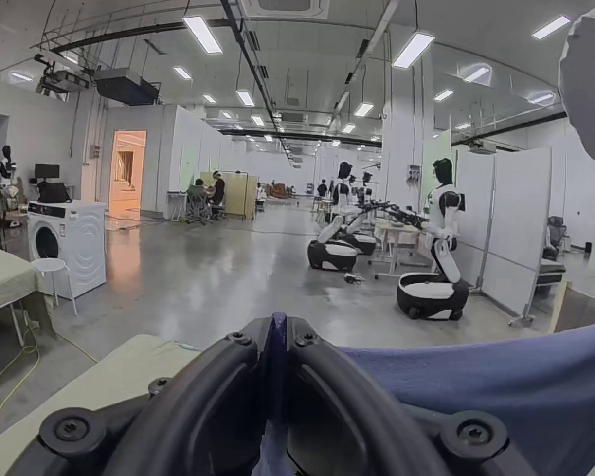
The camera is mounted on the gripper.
[INFO] the spot at (285,290)-to-spot at (382,74) depth gap (m): 3.03
[INFO] depth to the spot at (211,24) (m): 3.23
[INFO] larger camera distance the spot at (406,264) or the spot at (443,166): spot at (406,264)
[INFO] distance from camera to the spot at (253,264) (m): 4.11
[INFO] range the spot at (253,264) to the spot at (185,198) (m): 3.96
[INFO] the spot at (185,198) z-depth (m): 6.96
